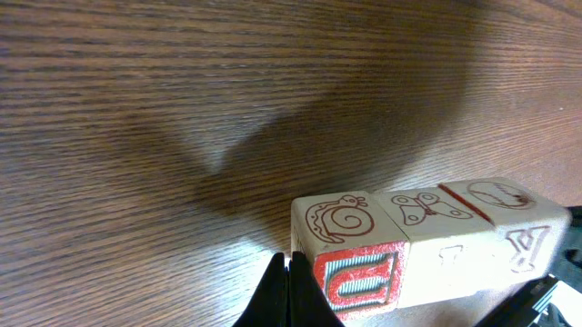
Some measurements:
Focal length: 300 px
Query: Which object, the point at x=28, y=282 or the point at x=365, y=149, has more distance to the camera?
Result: The point at x=365, y=149.
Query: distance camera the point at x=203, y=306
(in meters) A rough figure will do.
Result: ~0.10 m.
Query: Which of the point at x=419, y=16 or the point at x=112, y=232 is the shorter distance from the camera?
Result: The point at x=112, y=232.
